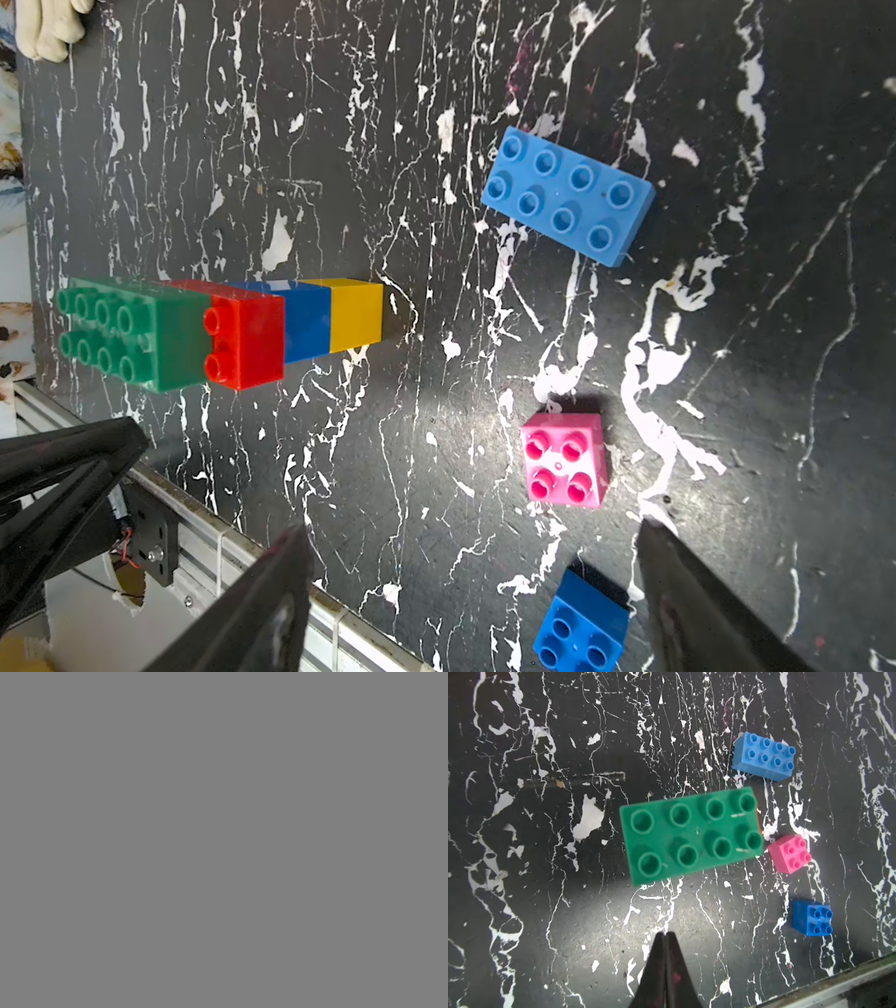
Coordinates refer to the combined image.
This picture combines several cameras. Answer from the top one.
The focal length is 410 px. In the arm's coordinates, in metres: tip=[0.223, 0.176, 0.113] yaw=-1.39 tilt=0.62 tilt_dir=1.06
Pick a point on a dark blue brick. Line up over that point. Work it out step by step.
Dark blue brick: at (582, 625)
Spot straight below the gripper: (580, 428)
Gap right in the image ≈ 0.004 m
Gap up in the image ≈ -0.081 m
Image right, in the arm's axes = (cos(yaw), sin(yaw)) = (cos(-1.39), sin(-1.39)) = (0.180, -0.984)
Image up, in the arm's axes = (-sin(yaw), cos(yaw)) = (0.984, 0.180)
Move = gap right * image right + gap up * image up = 0.004 * (0.180, -0.984) + (-0.081) * (0.984, 0.180) = (-0.079, -0.019) m
Target = tip + move = (0.223, 0.176) + (-0.079, -0.019) = (0.144, 0.157) m
Length of the move = sqrt((-0.079)^2 + (-0.019)^2) = 0.081 m
Already lined up (within 0.02 m)? 0.081 >= 0.02, so no
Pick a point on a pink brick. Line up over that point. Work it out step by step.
Pink brick: at (564, 460)
Spot straight below the gripper: (580, 428)
Gap right in the image ≈ -0.005 m
Gap up in the image ≈ -0.013 m
Image right, in the arm's axes = (cos(yaw), sin(yaw)) = (cos(-1.39), sin(-1.39)) = (0.180, -0.984)
Image up, in the arm's axes = (-sin(yaw), cos(yaw)) = (0.984, 0.180)
Move = gap right * image right + gap up * image up = -0.005 * (0.180, -0.984) + (-0.013) * (0.984, 0.180) = (-0.014, 0.003) m
Target = tip + move = (0.223, 0.176) + (-0.014, 0.003) = (0.209, 0.179) m
Length of the move = sqrt((-0.014)^2 + 0.003^2) = 0.014 m
Already lined up (within 0.02 m)? 0.014 < 0.02, so yes
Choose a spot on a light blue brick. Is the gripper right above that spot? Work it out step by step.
Light blue brick: at (570, 197)
Spot straight below the gripper: (580, 428)
Gap right in the image ≈ -0.006 m
Gap up in the image ≈ 0.086 m
Image right, in the arm's axes = (cos(yaw), sin(yaw)) = (cos(-1.39), sin(-1.39)) = (0.180, -0.984)
Image up, in the arm's axes = (-sin(yaw), cos(yaw)) = (0.984, 0.180)
Move = gap right * image right + gap up * image up = -0.006 * (0.180, -0.984) + 0.086 * (0.984, 0.180) = (0.084, 0.021) m
Target = tip + move = (0.223, 0.176) + (0.084, 0.021) = (0.307, 0.197) m
Length of the move = sqrt(0.084^2 + 0.021^2) = 0.087 m
Lined up (within 0.02 m)? 0.087 >= 0.02, so no
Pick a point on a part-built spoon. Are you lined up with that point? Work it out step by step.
Part-built spoon: at (218, 332)
Spot straight below the gripper: (580, 428)
Gap right in the image ≈ -0.111 m
Gap up in the image ≈ 0.039 m
Image right, in the arm's axes = (cos(yaw), sin(yaw)) = (cos(-1.39), sin(-1.39)) = (0.180, -0.984)
Image up, in the arm's axes = (-sin(yaw), cos(yaw)) = (0.984, 0.180)
Move = gap right * image right + gap up * image up = -0.111 * (0.180, -0.984) + 0.039 * (0.984, 0.180) = (0.018, 0.116) m
Target = tip + move = (0.223, 0.176) + (0.018, 0.116) = (0.241, 0.292) m
Length of the move = sqrt(0.018^2 + 0.116^2) = 0.117 m
Lined up (within 0.02 m)? 0.117 >= 0.02, so no
